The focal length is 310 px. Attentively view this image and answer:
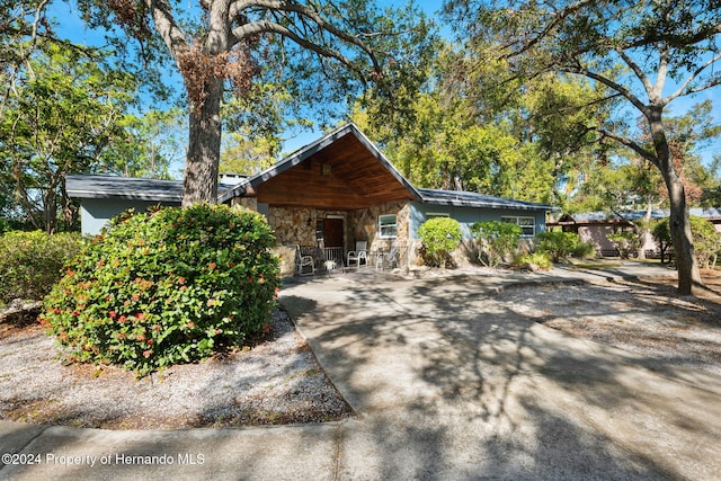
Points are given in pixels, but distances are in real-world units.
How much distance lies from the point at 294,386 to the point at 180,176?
3548cm

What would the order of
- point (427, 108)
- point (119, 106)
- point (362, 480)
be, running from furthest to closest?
point (427, 108), point (119, 106), point (362, 480)

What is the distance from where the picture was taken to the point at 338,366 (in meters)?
3.54

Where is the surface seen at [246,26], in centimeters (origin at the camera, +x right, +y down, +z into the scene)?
(-275, -514, 741)

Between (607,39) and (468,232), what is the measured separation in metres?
9.34

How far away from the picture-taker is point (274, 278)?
4434 mm

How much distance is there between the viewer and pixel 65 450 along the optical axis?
2.20 meters

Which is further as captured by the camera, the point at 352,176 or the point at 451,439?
the point at 352,176

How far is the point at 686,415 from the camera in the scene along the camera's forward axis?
2598mm

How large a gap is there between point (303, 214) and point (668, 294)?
40.0 ft

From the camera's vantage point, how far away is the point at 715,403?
9.21 ft

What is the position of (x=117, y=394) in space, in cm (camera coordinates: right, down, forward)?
(-240, 153, 305)

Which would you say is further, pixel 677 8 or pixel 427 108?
pixel 427 108

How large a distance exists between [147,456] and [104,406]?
1130 mm

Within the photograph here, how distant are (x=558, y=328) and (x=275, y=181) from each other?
9.22 meters

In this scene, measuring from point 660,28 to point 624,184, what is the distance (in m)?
18.5

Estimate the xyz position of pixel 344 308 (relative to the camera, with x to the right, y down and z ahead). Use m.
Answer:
(-0.34, 1.39, 6.36)

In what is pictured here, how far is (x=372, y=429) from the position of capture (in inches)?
94.7

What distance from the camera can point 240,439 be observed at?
2281mm

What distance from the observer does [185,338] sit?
3.62 meters

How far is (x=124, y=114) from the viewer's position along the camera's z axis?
15.6 m

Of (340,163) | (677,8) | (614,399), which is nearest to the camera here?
(614,399)

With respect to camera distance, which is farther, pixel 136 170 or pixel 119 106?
pixel 136 170
